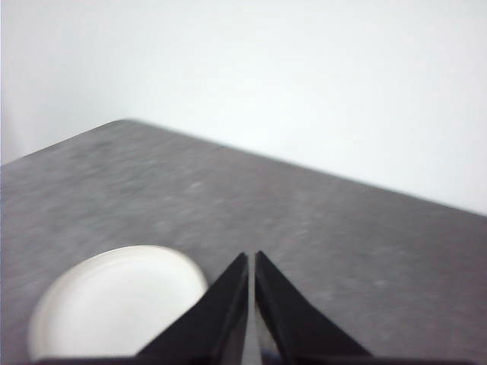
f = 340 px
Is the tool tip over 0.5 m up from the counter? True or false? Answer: False.
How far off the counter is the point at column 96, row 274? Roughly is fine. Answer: ~0.02 m.
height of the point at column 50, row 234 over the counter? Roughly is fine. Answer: ~0.00 m.
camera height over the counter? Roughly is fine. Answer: ~0.40 m.
